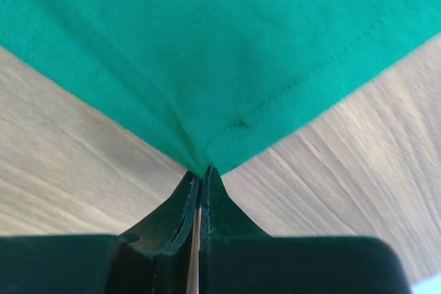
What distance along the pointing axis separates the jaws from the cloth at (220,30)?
2.3 cm.

